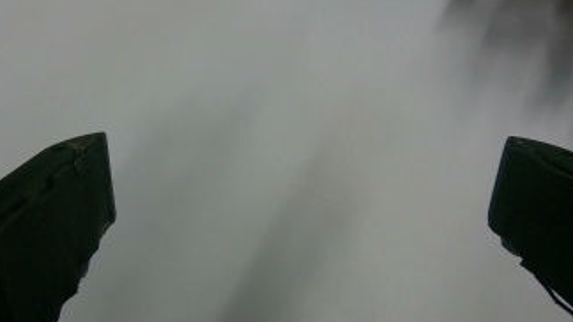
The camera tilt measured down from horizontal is 66°.
